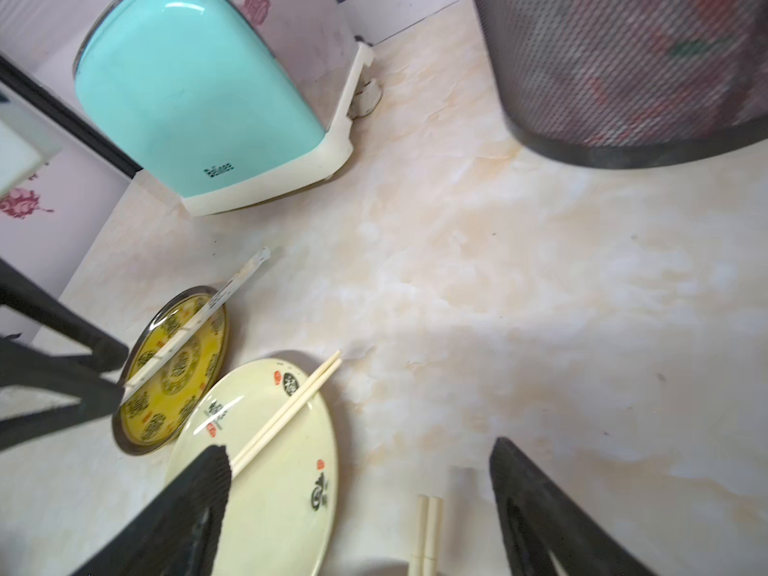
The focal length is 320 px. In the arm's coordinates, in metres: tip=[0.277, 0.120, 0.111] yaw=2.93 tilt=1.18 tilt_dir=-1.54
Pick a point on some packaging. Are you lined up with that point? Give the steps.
Packaging: at (221, 297)
Where the gripper would land if lowered straight down: (454, 495)
Error right in the picture ≈ -0.186 m
Error up in the picture ≈ 0.150 m
Picture right, in the arm's axes = (cos(yaw), sin(yaw)) = (cos(2.93), sin(2.93)) = (-0.978, 0.210)
Picture up, in the arm's axes = (-sin(yaw), cos(yaw)) = (-0.210, -0.978)
Move = error right × picture right + error up × picture up = -0.186 × (-0.978, 0.210) + 0.150 × (-0.210, -0.978) = (0.150, -0.186) m
Target = tip + move = (0.277, 0.120) + (0.150, -0.186) = (0.427, -0.066) m
Length of the move = √(0.150² + (-0.186)²) = 0.239 m
Lined up (within 0.02 m)? 0.239 ≥ 0.02, so no
